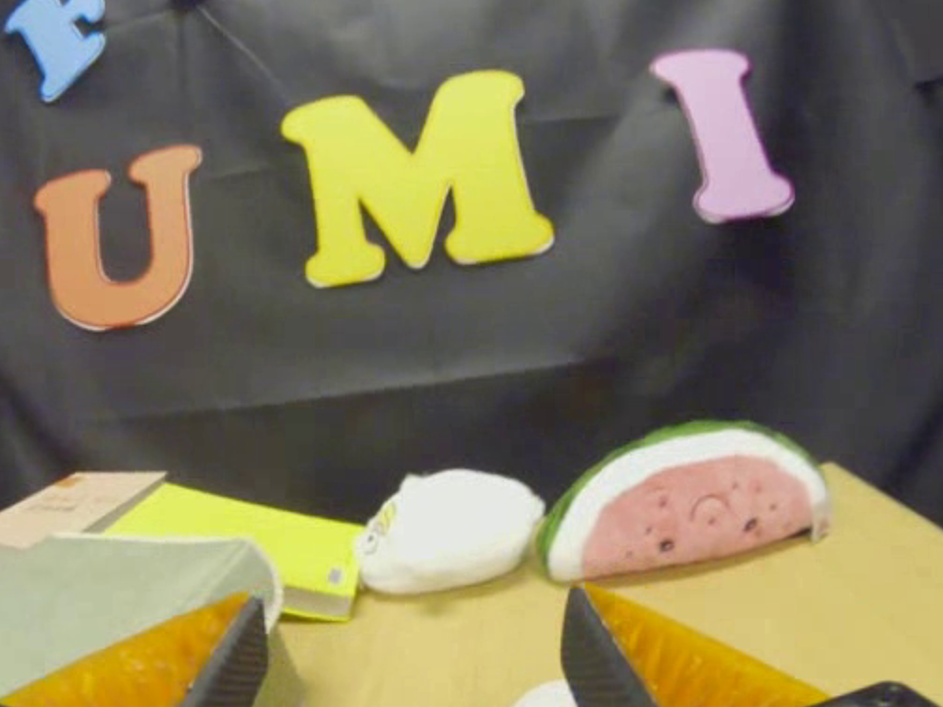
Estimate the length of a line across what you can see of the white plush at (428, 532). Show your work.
Actual span ≈ 17.4 cm
Edges: (355, 544), (542, 516)
Span in pixels = √((542 - 355)² + (544 - 516)²) = 189 px
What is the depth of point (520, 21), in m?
0.724
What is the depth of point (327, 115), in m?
0.764
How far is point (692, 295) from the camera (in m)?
0.757
